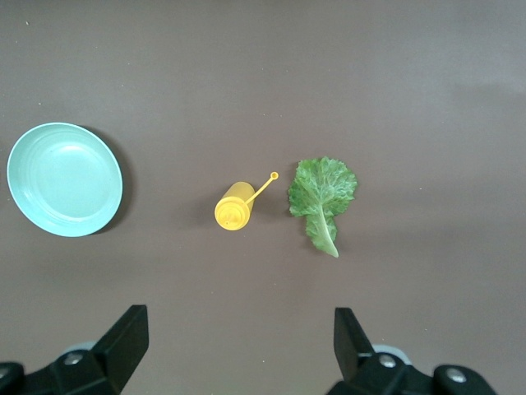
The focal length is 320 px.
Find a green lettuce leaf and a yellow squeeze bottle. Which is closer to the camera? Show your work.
Green lettuce leaf: pixel (322, 188), depth ≈ 54.4 cm
Yellow squeeze bottle: pixel (233, 211), depth ≈ 41.8 cm
Depths: 41.8 < 54.4
Closer to the camera: yellow squeeze bottle
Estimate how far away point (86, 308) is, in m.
0.62
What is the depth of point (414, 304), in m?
0.60
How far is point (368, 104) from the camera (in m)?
0.53
